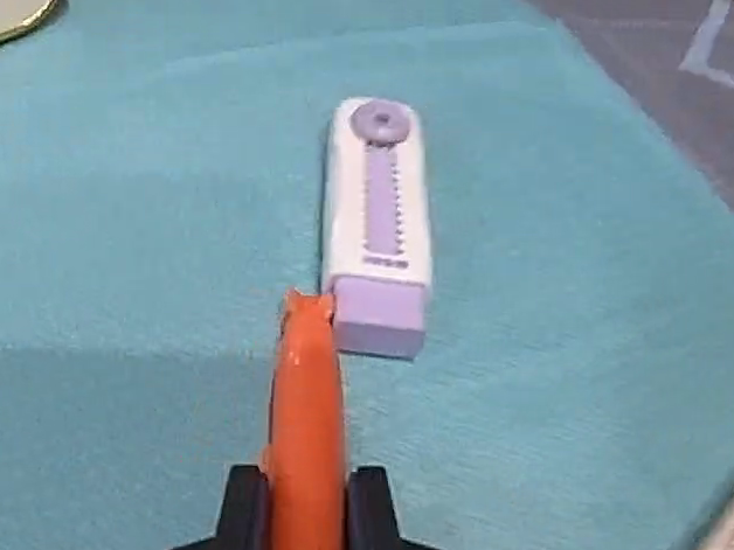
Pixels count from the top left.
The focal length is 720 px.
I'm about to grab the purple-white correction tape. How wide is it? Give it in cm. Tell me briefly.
Approximately 2.4 cm.
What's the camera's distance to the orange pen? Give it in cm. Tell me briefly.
That's 12.2 cm.
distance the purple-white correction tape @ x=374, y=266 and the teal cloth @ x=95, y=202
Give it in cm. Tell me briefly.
About 7.3 cm apart.
